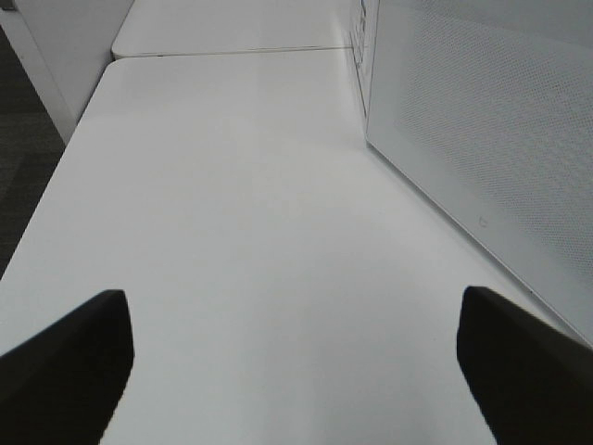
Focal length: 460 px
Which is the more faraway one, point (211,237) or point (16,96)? point (16,96)
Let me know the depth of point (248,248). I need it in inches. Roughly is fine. 17
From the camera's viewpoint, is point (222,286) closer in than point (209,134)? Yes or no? yes
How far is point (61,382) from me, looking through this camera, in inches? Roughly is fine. 3
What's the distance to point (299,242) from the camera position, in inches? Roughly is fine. 17
